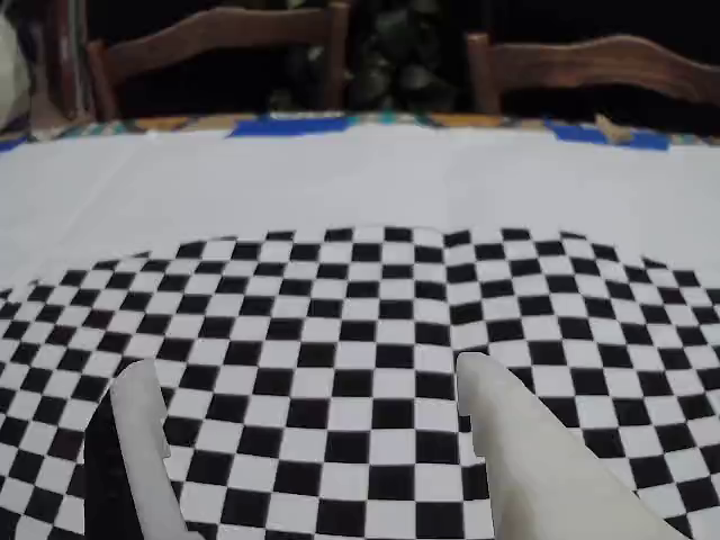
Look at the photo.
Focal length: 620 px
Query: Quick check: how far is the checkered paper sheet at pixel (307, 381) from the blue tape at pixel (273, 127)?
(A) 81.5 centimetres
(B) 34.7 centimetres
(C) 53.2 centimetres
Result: B
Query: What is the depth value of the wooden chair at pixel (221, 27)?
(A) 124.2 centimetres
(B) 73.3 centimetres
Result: B
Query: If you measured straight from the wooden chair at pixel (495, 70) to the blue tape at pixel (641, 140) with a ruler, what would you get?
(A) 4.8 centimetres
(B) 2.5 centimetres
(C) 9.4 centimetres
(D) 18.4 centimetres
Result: D
